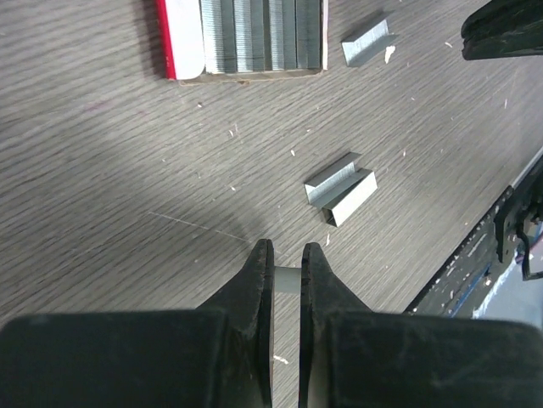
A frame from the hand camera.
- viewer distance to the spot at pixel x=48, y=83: 4.1 in.
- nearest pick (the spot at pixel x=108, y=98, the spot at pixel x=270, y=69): The spot at pixel x=108, y=98.
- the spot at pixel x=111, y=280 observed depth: 5.1 in.
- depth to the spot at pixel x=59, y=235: 4.6 in.
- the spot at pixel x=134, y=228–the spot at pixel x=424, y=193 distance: 8.0 in.
